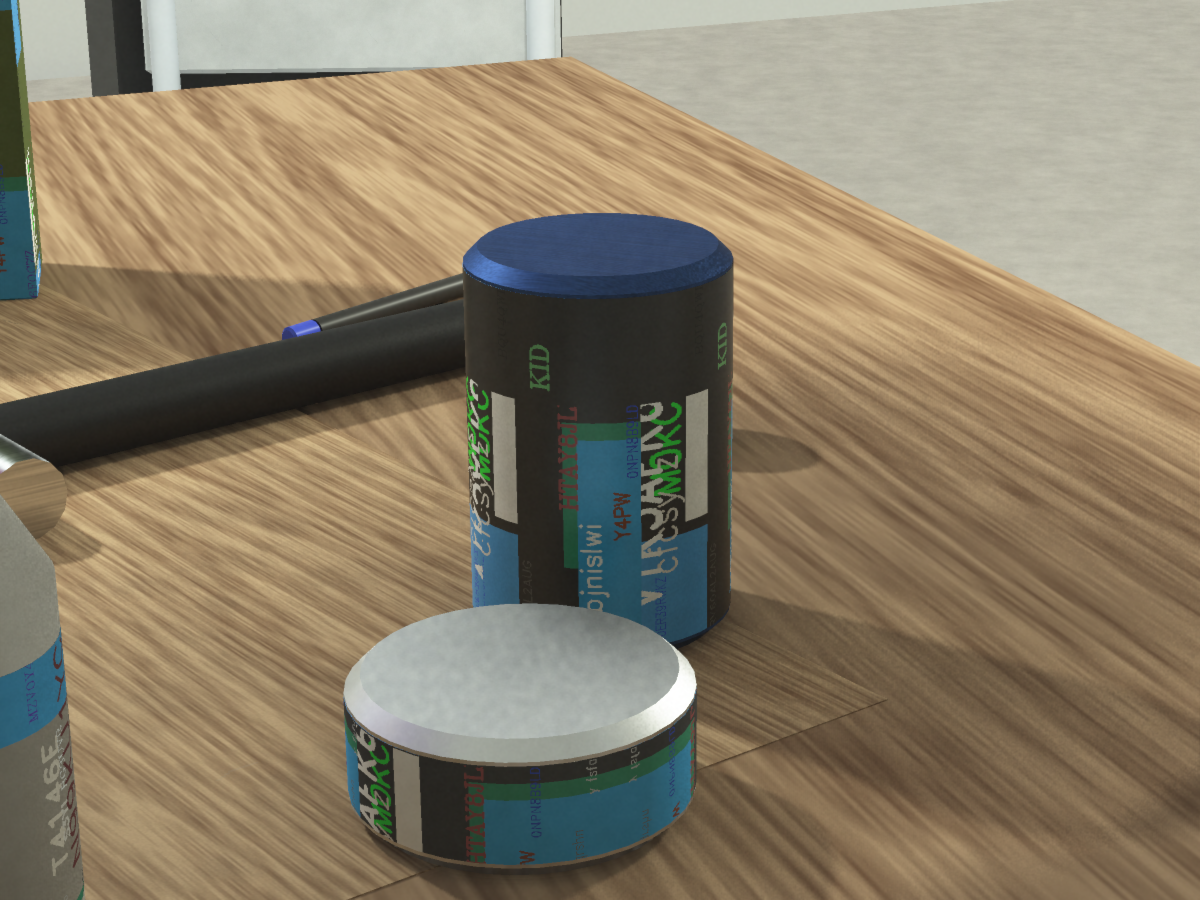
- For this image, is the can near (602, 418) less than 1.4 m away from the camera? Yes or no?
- yes
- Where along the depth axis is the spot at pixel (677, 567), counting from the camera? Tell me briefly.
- Maybe 0.678 m.
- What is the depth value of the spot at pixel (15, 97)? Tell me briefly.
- I'd estimate 0.997 m.
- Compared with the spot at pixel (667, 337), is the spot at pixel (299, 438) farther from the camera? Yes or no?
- yes
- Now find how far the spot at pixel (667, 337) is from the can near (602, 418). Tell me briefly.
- roughly 0.027 m
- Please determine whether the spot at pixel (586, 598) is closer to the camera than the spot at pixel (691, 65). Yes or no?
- yes
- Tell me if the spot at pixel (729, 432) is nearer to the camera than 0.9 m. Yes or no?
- yes
